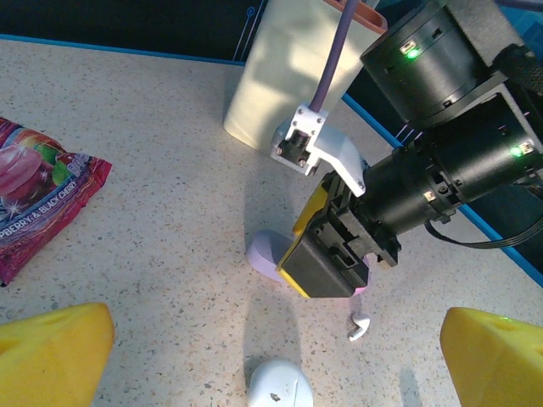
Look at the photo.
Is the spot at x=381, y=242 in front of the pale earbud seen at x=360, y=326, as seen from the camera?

yes

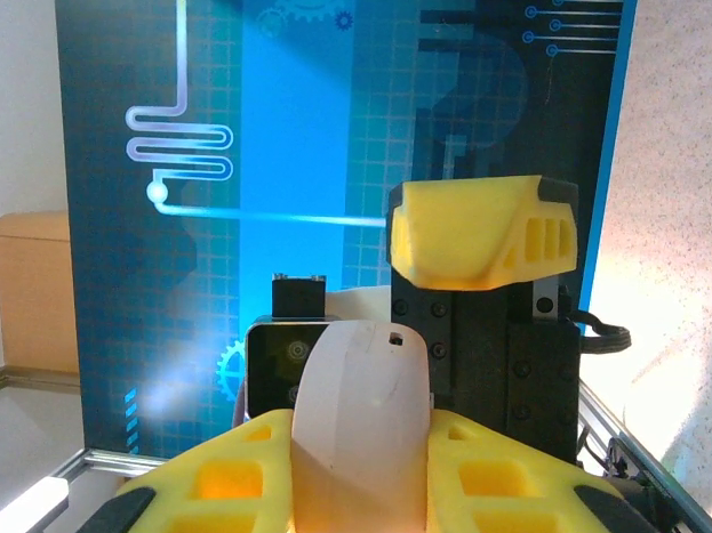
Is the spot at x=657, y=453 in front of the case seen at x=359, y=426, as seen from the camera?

no

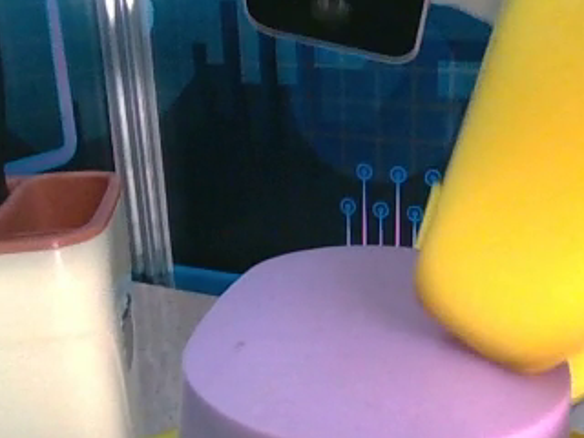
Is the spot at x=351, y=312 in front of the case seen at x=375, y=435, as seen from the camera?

no

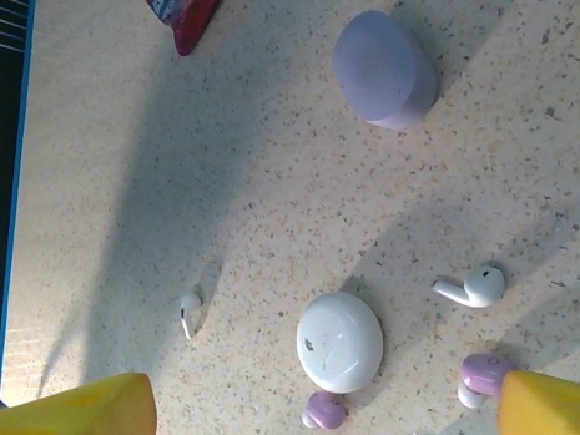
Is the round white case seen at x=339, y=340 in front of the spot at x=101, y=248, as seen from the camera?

yes

